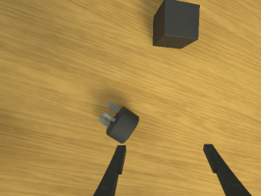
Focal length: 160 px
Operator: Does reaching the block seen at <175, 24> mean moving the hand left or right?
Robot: Right
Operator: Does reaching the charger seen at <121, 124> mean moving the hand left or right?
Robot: Left
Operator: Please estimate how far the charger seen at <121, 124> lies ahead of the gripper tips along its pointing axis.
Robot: 53 mm
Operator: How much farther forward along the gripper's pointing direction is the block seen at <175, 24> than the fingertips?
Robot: 102 mm
